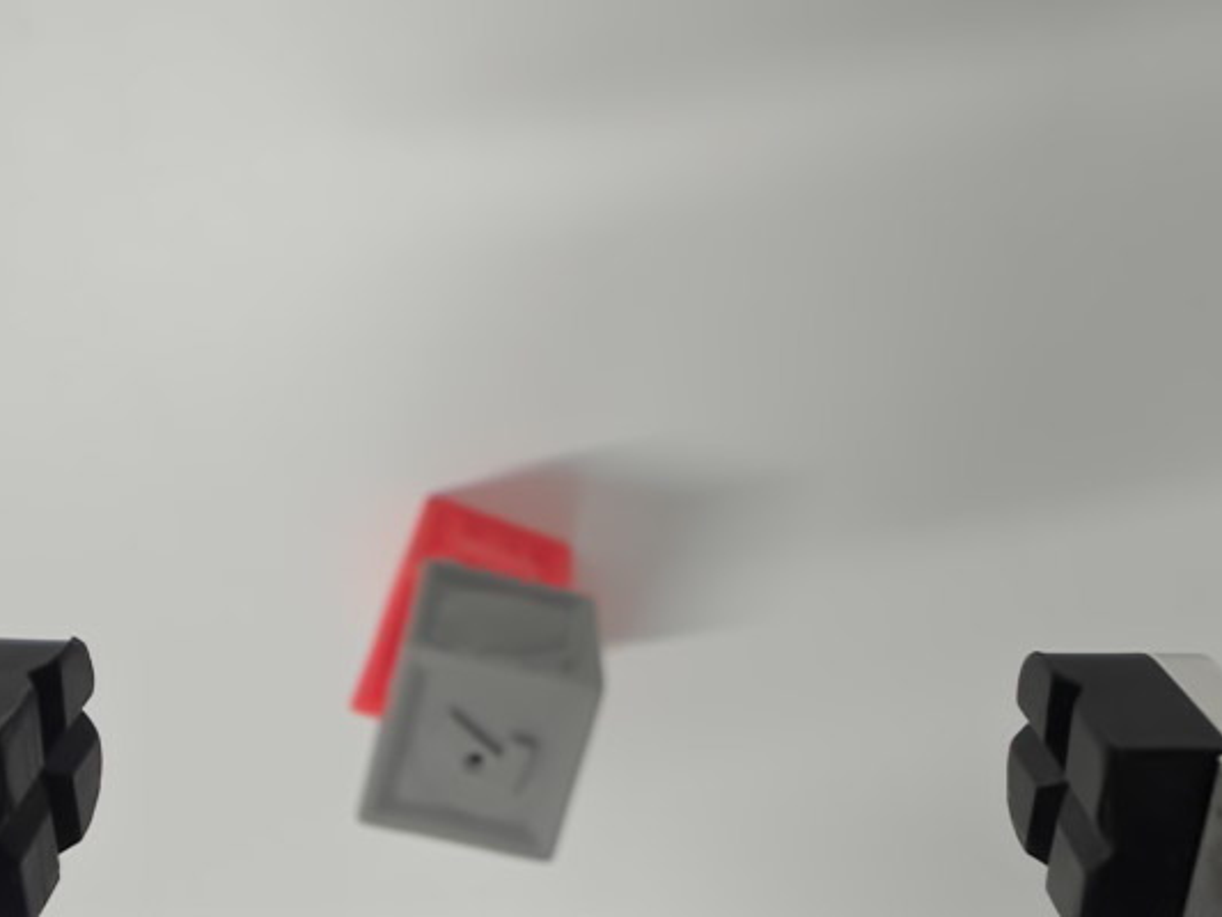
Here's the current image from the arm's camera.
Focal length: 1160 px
The distance from the camera to the grey cube is 30.1 cm.
To fit around the grey cube, the fingers should spread 5.2 cm.
